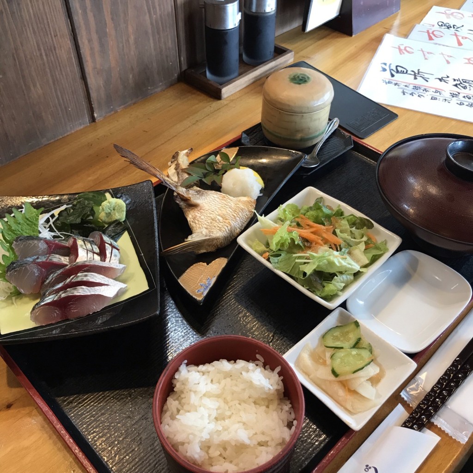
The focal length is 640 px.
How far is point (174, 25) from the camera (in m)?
0.756
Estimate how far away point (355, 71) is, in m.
0.848
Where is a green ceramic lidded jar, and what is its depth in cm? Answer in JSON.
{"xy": [296, 106], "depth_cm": 64.3}
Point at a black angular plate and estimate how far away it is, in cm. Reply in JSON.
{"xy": [180, 228], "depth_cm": 59.8}
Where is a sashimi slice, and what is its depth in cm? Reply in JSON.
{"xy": [72, 303], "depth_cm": 49.6}
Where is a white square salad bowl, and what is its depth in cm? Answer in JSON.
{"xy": [333, 203], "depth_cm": 59.3}
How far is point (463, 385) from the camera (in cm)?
50.2
